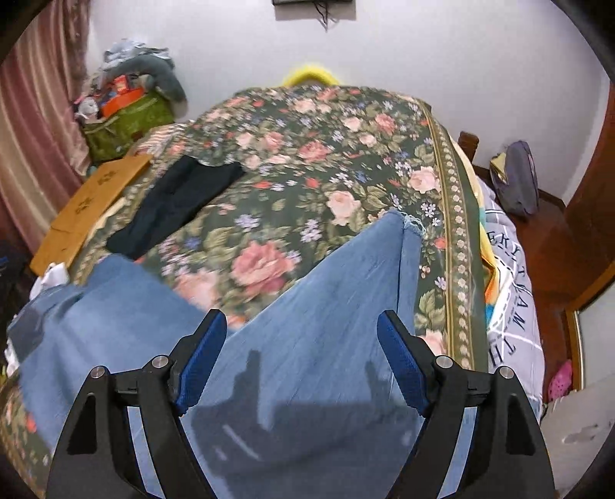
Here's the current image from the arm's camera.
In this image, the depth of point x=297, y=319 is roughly 18.8 cm.
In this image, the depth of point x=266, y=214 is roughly 26.7 cm.
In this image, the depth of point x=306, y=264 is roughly 24.9 cm.
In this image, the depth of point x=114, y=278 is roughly 20.7 cm.
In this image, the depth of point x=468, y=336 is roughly 22.3 cm.
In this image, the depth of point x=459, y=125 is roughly 101.6 cm.
